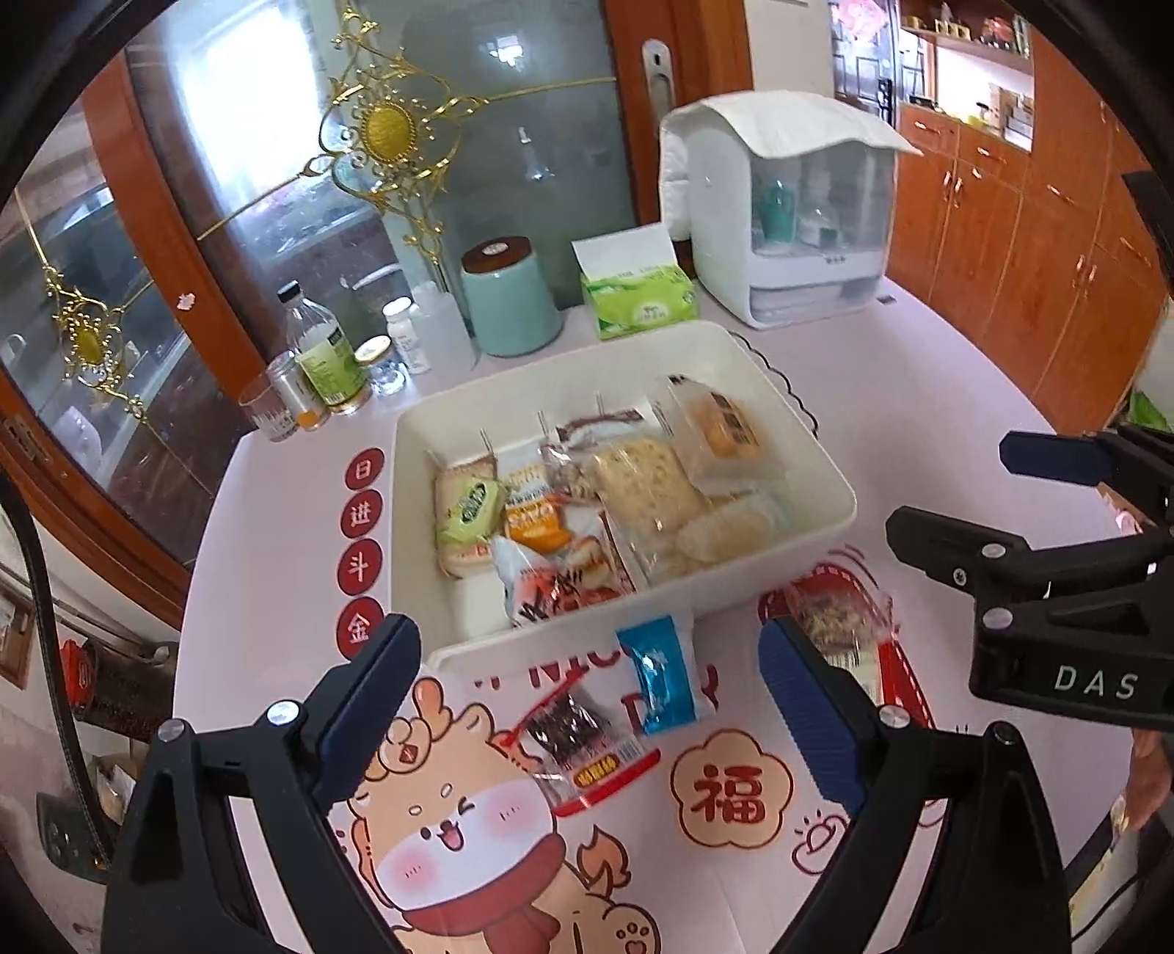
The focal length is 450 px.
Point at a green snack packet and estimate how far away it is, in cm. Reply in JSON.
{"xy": [475, 518], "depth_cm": 36.6}
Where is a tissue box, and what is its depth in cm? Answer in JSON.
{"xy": [637, 286], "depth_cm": 50.0}
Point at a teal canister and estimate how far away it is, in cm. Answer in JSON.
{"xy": [515, 319], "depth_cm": 50.8}
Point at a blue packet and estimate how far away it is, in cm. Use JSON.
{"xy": [658, 647], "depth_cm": 27.5}
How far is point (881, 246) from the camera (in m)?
0.426
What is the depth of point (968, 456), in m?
0.353
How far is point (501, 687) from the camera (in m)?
0.310
